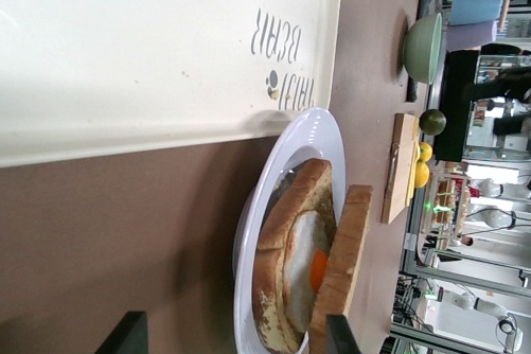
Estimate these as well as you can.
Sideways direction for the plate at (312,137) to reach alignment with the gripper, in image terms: left.
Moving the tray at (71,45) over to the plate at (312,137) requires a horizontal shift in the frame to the right.
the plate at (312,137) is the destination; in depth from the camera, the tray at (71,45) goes farther
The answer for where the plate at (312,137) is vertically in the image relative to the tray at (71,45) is down.
